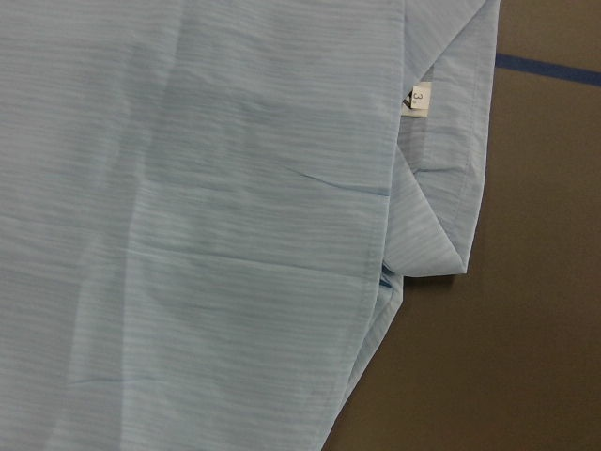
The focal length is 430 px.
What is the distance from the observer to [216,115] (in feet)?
0.942

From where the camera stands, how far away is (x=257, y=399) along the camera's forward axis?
0.843 ft

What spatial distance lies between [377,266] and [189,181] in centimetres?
13.1

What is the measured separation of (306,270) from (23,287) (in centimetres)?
17.4

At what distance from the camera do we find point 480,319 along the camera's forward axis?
0.268m

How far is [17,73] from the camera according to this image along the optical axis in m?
0.292

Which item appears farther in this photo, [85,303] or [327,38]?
[327,38]

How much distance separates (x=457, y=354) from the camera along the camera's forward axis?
0.868 ft

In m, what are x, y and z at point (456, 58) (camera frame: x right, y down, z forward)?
(0.105, -0.112, 0.293)

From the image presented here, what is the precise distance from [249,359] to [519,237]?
185 millimetres

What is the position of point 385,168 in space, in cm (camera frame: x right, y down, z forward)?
(5.4, -3.6, 28.1)

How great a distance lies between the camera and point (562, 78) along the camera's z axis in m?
0.291

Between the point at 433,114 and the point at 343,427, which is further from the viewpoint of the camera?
the point at 433,114

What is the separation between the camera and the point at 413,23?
295mm

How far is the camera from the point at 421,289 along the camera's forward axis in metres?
0.272

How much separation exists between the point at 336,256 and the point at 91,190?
0.533ft

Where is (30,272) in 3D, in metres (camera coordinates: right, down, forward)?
(-0.168, 0.030, 0.268)

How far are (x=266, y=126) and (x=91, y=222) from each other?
12.7 cm

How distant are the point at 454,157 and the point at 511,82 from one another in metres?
0.068

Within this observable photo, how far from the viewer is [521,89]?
290mm
